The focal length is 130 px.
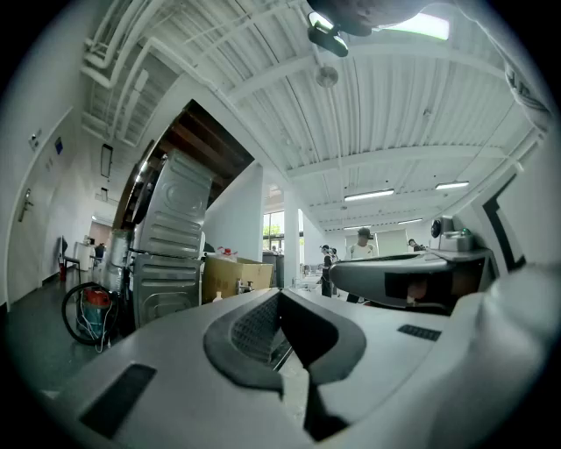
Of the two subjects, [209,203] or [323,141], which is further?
[209,203]

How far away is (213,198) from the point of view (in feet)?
7.326

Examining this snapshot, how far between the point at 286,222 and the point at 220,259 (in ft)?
5.460

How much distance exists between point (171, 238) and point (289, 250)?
1.968 metres

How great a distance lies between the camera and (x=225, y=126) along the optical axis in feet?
4.467

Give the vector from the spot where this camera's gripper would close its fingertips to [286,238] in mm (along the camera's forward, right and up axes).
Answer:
(2458, 126, -229)

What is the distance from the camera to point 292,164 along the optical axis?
2.450 meters

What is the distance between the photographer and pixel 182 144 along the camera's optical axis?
1.377 metres

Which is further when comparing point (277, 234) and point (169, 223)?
point (277, 234)

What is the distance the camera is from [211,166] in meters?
1.875

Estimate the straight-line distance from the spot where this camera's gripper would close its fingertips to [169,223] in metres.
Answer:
1.073

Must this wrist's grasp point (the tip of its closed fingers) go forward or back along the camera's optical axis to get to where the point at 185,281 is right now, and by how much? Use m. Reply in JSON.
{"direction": "forward", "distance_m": 0.753}

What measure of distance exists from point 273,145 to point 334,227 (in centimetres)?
390.7

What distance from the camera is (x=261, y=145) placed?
1692mm

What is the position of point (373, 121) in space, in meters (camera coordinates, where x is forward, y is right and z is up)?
(1.375, 1.365, 1.493)

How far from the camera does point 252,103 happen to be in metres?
1.286

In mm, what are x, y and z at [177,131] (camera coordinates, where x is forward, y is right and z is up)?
(1176, -1246, 1147)

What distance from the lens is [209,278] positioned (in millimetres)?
1235

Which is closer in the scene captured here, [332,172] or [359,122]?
[359,122]

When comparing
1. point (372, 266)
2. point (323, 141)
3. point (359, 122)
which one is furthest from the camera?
point (323, 141)

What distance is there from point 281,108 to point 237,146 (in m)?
0.904

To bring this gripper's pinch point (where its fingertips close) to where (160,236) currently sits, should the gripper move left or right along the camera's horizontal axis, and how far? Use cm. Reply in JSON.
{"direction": "left", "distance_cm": 83.2}

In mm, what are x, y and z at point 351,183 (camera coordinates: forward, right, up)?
(2963, 1798, 1015)

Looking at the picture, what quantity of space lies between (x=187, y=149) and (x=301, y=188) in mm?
2599

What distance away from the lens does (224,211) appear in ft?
7.245

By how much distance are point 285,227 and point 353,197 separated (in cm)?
184.4

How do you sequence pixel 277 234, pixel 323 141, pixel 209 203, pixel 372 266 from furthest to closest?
pixel 277 234 → pixel 209 203 → pixel 323 141 → pixel 372 266
